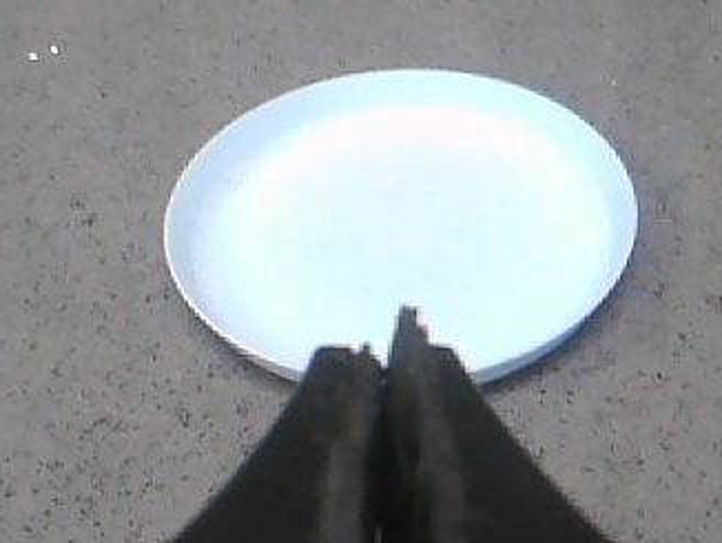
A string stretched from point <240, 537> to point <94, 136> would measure 45.2 centimetres.
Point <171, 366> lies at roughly 40.1 centimetres from the camera.
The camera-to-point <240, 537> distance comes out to 8.1 centimetres.
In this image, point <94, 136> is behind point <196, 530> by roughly 42.7 centimetres.
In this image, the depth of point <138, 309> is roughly 42.4 centimetres.
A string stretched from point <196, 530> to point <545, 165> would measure 39.1 centimetres.
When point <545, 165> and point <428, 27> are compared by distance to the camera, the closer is point <545, 165>.
